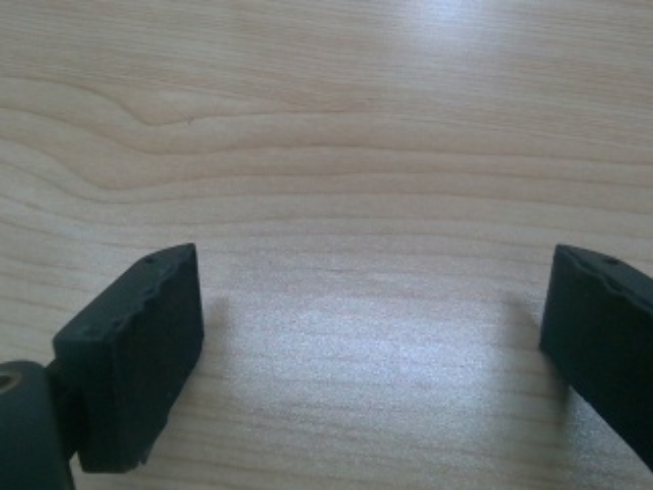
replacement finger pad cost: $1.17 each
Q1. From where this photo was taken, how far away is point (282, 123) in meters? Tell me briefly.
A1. Roughly 0.138 m.

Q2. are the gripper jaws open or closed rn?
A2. open, nothing between them

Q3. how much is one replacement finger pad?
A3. $1.17 each

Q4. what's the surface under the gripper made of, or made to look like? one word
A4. wood

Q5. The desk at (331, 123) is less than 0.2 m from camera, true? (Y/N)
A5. Y.

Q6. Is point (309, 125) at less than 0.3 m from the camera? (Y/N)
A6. Y.

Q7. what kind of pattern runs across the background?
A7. wavy wood grain lines

